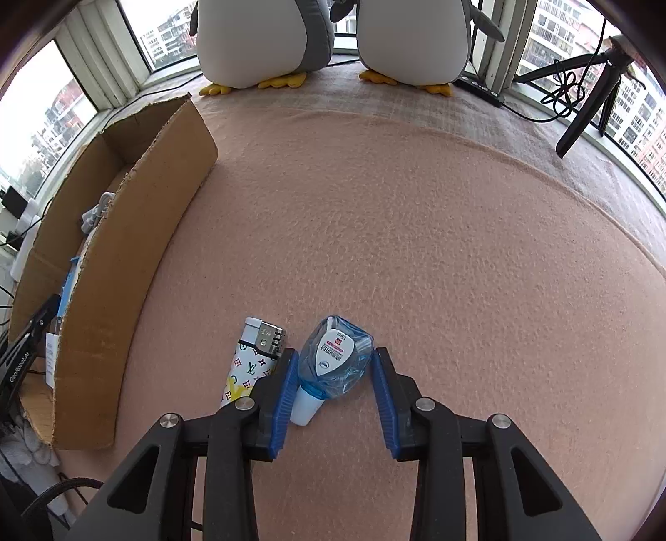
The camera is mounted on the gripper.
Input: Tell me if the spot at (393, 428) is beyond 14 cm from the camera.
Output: no
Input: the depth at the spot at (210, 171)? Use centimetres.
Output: Roughly 17.9 cm.
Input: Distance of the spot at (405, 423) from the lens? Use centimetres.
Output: Approximately 7.1 cm.
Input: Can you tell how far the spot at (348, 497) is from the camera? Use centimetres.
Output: It's roughly 10.2 cm from the lens.
